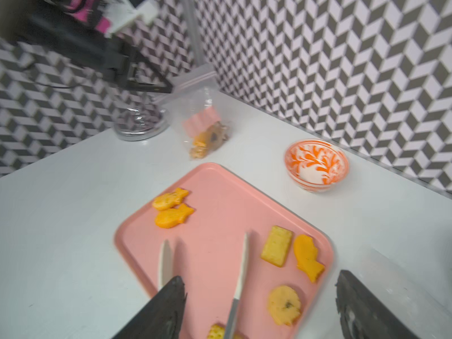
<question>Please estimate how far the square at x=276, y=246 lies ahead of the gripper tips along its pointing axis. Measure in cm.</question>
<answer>around 15.8cm</answer>
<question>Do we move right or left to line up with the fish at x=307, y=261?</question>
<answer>right</answer>
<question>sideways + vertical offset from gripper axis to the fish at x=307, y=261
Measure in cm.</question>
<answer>right: 8.5cm and down: 14.2cm</answer>
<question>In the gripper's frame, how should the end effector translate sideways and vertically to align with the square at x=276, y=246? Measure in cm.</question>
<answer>right: 4.2cm and down: 13.6cm</answer>
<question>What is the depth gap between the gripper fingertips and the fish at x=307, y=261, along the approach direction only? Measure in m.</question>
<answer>around 0.136m</answer>
